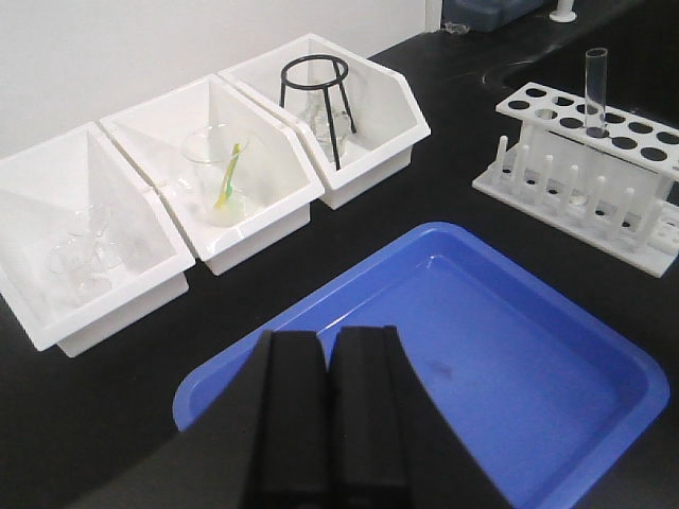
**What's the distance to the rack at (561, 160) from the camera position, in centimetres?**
Relative to the camera, the rack at (561, 160) sits at a depth of 56.4cm.

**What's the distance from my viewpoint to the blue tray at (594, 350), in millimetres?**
From where the picture was taken, the blue tray at (594, 350) is about 445mm away.

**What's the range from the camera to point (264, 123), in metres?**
Point (264, 123) lies at roughly 0.580m from the camera.

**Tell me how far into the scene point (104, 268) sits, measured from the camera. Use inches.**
Measured from the camera, point (104, 268) is 22.6in away.

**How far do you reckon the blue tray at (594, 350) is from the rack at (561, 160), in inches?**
distance from the blue tray at (594, 350) to the rack at (561, 160) is roughly 8.4in

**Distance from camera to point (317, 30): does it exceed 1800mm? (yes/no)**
No.

